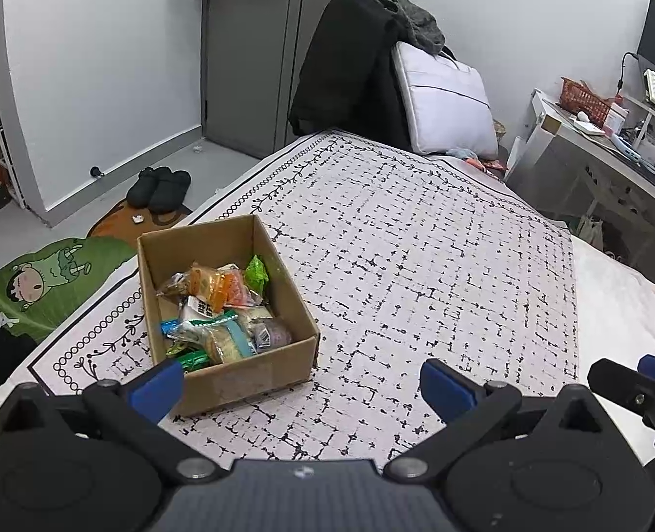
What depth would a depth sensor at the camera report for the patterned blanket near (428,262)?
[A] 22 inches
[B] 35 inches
[A]
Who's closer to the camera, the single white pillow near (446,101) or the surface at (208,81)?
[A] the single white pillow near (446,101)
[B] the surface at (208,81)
[A]
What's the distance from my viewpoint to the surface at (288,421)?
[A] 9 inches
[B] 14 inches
[B]
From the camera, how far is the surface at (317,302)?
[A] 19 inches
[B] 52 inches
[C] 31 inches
[A]
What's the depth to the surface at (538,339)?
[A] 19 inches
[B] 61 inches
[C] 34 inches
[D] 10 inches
[A]
